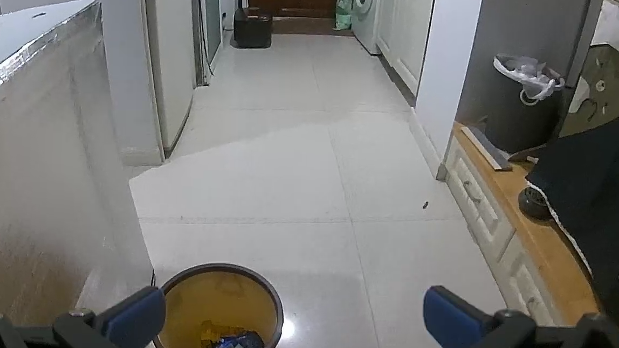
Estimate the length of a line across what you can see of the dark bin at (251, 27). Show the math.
Real span ≈ 26.1 cm
Edge pixels: (233, 27), (272, 27)
Span in the image = 272 − 233 = 39 px
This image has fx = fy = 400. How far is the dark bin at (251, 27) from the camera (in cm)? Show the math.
Distance = focal length × real span ÷ span in the image = 400 × 26.1 ÷ 39 = 267.7 cm
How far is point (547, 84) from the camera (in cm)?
102.0
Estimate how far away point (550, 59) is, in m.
1.14
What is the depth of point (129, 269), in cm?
85.1
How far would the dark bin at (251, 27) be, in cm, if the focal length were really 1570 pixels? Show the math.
Distance = focal length × real span ÷ span in the image = 1570 × 26.1 ÷ 39 = 1050.7 cm
